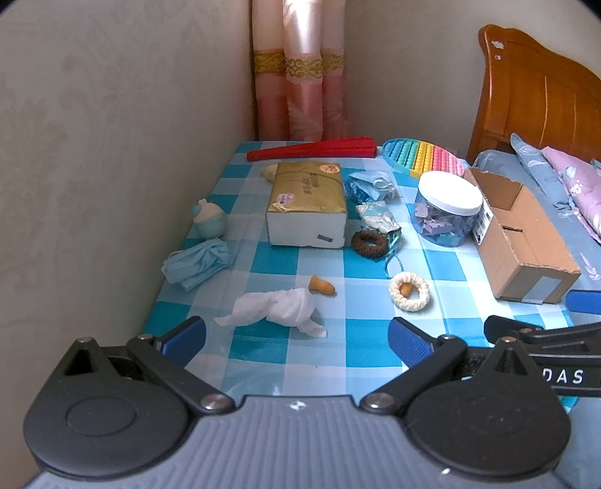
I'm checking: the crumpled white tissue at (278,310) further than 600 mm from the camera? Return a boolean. False
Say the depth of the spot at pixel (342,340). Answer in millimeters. Roughly 265 mm
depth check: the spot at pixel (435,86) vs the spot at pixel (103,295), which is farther The spot at pixel (435,86)
